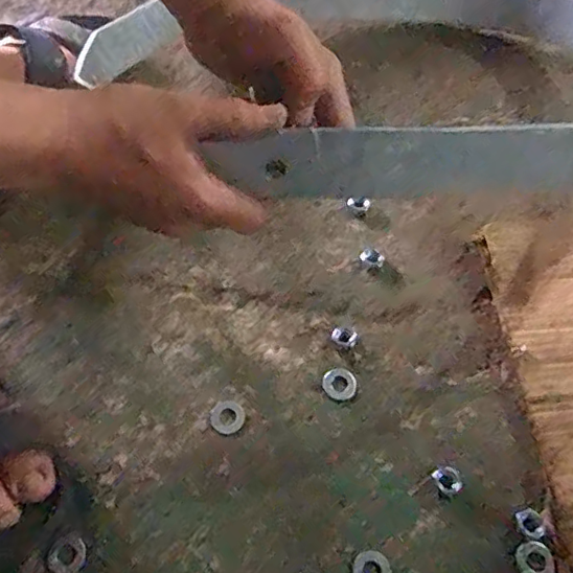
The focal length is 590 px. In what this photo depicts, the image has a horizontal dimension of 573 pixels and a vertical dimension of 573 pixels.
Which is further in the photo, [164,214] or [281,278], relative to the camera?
[281,278]

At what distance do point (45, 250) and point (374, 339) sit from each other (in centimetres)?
29.2

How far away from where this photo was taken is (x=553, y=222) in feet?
1.765

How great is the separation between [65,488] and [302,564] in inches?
6.78

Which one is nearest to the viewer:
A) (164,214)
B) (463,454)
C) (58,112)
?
(58,112)

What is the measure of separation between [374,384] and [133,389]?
18.8cm

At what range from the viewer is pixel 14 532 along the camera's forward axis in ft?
1.293

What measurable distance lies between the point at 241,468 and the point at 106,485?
9.6 centimetres

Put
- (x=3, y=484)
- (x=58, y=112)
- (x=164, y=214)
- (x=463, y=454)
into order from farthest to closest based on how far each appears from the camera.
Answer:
(x=463, y=454), (x=3, y=484), (x=164, y=214), (x=58, y=112)

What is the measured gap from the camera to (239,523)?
1.348ft

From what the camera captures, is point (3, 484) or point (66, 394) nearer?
point (3, 484)

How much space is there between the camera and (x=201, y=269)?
513mm

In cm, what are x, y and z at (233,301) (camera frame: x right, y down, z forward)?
(-4.5, 1.3, 49.8)

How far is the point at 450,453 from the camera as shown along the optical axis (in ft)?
1.429

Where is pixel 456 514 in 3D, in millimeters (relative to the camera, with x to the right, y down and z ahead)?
(119, 160, 413)

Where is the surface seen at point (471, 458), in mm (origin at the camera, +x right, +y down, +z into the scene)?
(135, 126, 434)

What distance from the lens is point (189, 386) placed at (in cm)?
46.0

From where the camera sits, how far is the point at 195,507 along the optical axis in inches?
16.37

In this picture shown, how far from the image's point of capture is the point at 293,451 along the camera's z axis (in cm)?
43.7

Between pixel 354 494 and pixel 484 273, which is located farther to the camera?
pixel 484 273

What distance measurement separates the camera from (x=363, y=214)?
53.8 cm

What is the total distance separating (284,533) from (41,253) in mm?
308

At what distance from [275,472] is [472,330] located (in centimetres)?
19.5
